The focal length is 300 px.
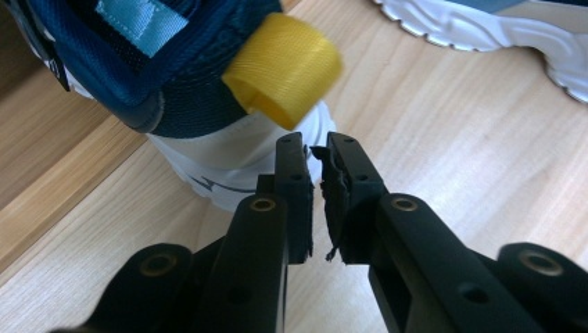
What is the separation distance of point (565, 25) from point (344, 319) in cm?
19.5

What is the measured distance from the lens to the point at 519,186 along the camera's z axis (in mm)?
173

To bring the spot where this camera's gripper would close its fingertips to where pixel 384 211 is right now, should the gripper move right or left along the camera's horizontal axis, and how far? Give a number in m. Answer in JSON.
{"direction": "right", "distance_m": 0.018}

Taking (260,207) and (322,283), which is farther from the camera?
(322,283)

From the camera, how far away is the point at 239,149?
0.448ft

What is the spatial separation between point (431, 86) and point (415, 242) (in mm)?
152

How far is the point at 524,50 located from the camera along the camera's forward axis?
0.634 ft

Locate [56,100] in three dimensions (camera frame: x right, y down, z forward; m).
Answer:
(-0.141, -0.039, 0.177)

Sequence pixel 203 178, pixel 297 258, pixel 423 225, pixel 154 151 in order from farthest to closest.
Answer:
1. pixel 154 151
2. pixel 203 178
3. pixel 297 258
4. pixel 423 225

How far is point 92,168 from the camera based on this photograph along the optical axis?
162mm

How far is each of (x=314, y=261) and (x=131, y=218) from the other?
0.339 ft

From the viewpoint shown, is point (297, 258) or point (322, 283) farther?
point (322, 283)

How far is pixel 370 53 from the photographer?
192 mm

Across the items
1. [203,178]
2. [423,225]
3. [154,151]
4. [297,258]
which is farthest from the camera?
[154,151]

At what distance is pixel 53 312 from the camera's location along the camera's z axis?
15.4 cm

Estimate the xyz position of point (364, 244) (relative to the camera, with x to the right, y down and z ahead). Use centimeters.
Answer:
(2.1, 2.3, 9.0)

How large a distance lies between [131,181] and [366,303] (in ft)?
0.479

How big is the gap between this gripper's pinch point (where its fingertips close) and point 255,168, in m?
0.045

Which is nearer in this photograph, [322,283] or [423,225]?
[423,225]

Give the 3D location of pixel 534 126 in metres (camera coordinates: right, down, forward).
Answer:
(0.146, -0.024, 0.181)

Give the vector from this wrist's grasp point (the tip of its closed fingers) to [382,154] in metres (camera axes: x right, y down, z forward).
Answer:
(0.047, -0.002, 0.069)

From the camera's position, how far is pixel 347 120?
0.595 feet

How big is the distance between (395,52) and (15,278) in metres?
0.251

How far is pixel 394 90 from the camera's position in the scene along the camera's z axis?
0.186 metres

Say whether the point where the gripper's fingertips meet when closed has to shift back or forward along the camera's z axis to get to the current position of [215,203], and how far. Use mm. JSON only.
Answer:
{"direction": "forward", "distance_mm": 58}

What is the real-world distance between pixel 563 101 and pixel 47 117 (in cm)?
31.1

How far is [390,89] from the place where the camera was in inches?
7.33
